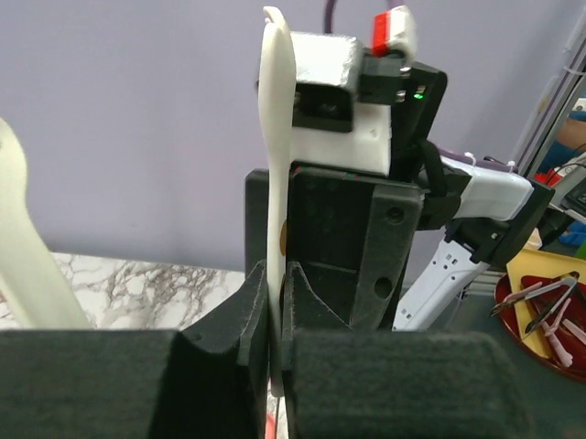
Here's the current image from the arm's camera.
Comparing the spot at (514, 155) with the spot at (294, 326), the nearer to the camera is the spot at (294, 326).
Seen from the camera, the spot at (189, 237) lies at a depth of 84.5 centimetres.
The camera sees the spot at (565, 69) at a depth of 56.8 centimetres.
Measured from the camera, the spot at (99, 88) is 63.4 centimetres away.
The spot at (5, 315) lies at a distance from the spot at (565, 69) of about 109.4 centimetres.
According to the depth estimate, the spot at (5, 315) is 69.4 centimetres from the camera.
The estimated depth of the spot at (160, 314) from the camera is 73.6 centimetres.
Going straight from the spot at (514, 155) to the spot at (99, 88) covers 77.2 centimetres.
